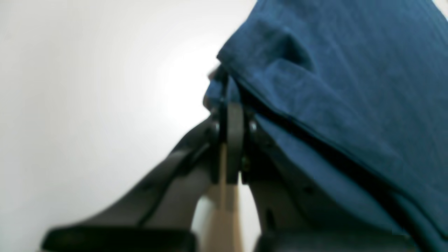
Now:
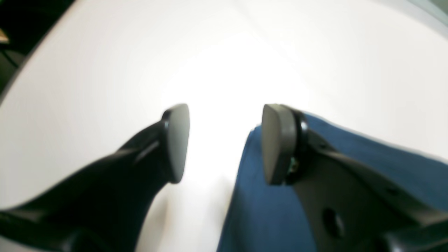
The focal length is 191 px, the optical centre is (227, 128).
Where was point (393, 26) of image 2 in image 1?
out of view
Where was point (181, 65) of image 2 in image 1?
out of view
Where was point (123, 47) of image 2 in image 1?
out of view
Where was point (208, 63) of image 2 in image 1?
out of view
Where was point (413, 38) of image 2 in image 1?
out of view
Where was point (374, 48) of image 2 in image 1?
out of view
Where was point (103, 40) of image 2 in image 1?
out of view
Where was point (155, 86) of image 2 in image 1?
out of view
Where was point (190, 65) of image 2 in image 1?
out of view
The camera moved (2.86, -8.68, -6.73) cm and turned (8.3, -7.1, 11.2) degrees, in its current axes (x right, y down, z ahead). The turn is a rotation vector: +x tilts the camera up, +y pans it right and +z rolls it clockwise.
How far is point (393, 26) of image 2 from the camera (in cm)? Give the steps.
Same point in image 1: out of view, so can't triangulate
Estimated depth ≈ 32.0 cm
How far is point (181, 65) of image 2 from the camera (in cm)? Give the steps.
Same point in image 1: out of view, so can't triangulate
Estimated depth ≈ 25.5 cm
